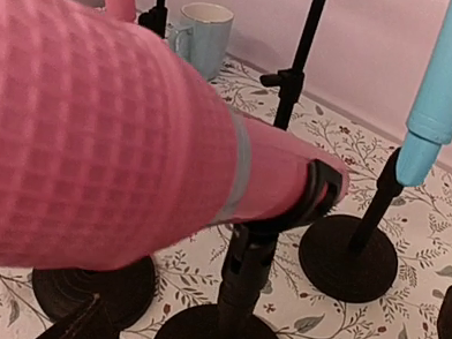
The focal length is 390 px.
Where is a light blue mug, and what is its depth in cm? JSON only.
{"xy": [200, 36], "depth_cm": 56.7}
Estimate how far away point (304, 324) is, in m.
0.33
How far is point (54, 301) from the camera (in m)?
0.27
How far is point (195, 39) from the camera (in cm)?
56.9
